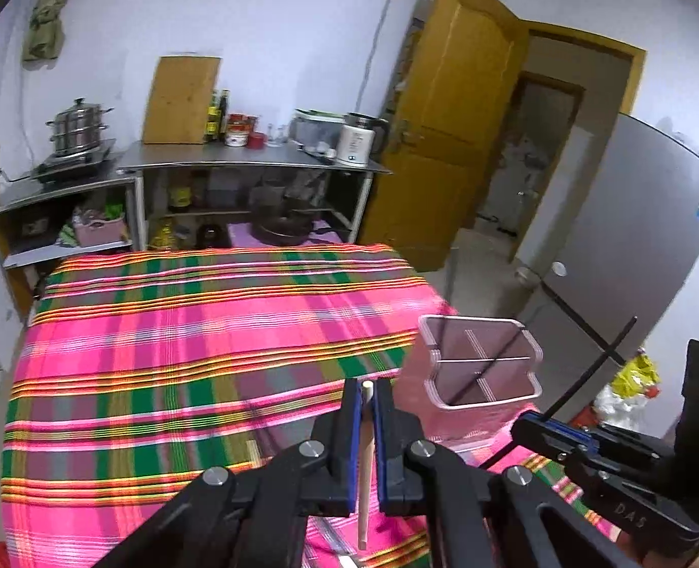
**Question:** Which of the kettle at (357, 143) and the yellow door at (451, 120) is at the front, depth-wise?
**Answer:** kettle

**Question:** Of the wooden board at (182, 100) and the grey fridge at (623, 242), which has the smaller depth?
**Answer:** grey fridge

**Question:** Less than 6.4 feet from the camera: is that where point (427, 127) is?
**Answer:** yes

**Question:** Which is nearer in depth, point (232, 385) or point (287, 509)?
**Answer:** point (287, 509)

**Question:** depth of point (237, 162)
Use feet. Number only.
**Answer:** 3.5

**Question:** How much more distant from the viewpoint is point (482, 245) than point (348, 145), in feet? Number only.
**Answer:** 5.8

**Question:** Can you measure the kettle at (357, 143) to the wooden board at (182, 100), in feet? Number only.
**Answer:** 2.8

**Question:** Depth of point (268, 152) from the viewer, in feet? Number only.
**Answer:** 4.2

